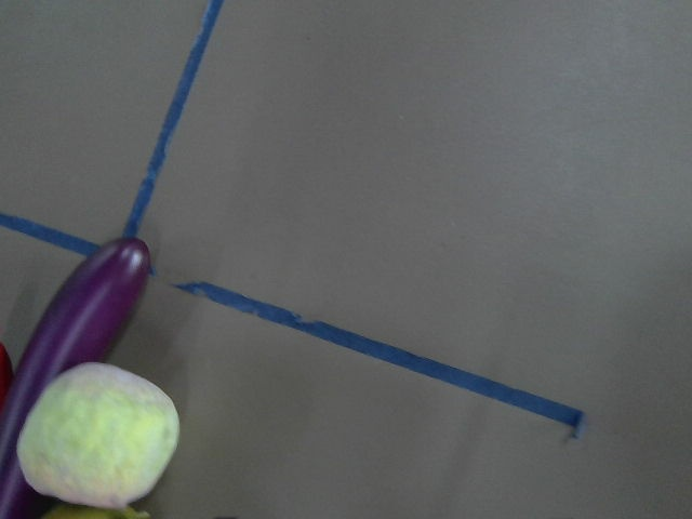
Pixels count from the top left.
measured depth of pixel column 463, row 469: 0.300 m.
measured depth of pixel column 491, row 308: 0.314 m.
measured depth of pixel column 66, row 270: 0.354 m.
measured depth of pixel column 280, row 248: 0.336 m.
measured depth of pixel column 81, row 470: 0.263 m.
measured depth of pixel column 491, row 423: 0.303 m.
